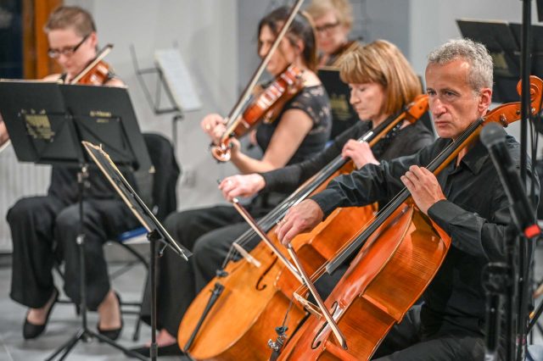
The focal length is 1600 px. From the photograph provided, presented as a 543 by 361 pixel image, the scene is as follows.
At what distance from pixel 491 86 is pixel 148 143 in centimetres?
325

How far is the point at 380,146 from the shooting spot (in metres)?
5.13

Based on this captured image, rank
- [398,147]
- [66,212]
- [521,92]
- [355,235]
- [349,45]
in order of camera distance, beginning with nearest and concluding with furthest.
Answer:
[521,92] < [355,235] < [398,147] < [66,212] < [349,45]

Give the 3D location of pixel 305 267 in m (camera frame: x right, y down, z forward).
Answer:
(0.10, 0.25, 4.52)

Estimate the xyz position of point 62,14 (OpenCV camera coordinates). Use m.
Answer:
(-0.89, -0.71, 6.83)

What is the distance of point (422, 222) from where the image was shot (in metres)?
3.68

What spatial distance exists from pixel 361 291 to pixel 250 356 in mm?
944

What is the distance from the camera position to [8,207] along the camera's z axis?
30.7 ft

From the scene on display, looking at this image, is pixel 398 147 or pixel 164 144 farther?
pixel 164 144

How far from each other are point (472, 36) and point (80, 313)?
2844 millimetres

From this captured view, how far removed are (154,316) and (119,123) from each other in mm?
1622

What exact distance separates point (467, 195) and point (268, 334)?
924mm

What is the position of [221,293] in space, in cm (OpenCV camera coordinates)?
(-15, 35, 488)

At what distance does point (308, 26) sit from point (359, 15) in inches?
112

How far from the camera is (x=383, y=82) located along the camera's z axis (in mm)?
5129

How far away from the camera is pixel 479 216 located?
3670mm

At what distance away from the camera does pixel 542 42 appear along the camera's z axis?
4.84 meters

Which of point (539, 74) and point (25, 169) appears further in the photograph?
point (25, 169)

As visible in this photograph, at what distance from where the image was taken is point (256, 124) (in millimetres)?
6336

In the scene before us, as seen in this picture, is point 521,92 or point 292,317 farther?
point 292,317

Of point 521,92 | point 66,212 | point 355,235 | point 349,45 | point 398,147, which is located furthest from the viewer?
point 349,45

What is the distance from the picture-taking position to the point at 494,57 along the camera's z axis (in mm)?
5437

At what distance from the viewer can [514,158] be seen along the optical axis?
11.8ft
